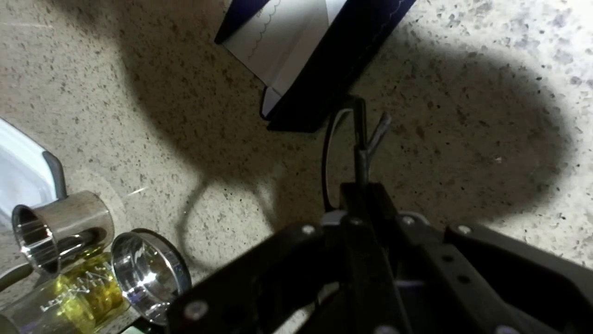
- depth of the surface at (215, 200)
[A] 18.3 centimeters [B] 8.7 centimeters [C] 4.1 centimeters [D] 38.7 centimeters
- D
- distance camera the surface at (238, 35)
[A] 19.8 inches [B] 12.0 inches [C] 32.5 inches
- B
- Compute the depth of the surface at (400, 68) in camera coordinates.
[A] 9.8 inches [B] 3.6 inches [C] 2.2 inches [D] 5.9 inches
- A
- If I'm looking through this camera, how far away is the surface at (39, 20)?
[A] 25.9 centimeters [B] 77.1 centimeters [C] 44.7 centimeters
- C
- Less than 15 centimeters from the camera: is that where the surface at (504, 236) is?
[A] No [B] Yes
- B
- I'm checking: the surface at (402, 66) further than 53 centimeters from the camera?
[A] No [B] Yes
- A
